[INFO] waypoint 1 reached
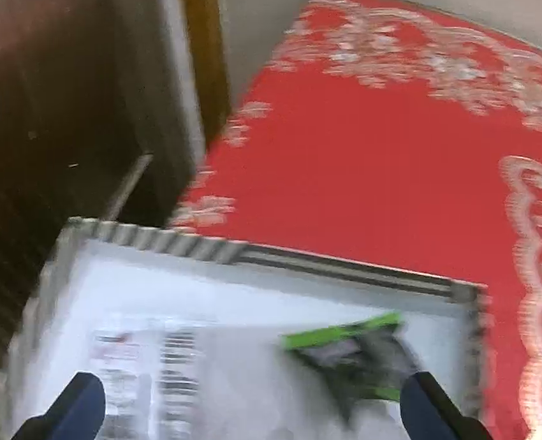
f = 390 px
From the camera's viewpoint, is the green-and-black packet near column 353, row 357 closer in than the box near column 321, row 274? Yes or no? yes
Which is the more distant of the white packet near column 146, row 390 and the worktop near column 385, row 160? worktop
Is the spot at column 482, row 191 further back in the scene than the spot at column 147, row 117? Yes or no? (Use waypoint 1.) no
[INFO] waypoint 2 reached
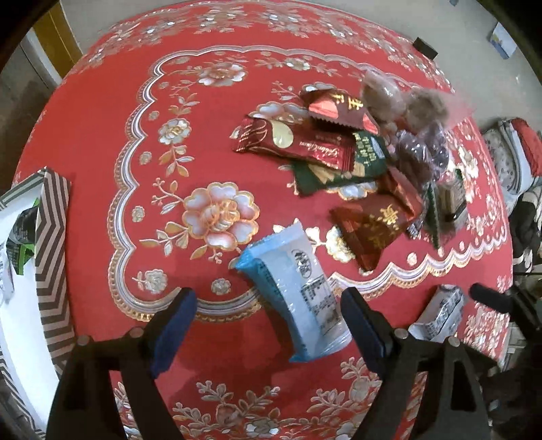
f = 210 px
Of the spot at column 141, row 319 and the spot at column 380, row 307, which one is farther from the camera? spot at column 380, row 307
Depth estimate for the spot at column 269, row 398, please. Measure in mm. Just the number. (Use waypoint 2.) 112
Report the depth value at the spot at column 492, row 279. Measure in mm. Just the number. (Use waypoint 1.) 221
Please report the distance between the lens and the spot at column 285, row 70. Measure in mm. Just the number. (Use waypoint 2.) 166
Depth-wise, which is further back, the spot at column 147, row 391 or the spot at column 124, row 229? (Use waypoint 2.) spot at column 124, row 229
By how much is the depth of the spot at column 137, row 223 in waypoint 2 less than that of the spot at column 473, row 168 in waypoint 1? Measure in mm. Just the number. 158
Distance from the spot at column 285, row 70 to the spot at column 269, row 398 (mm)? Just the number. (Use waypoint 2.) 290
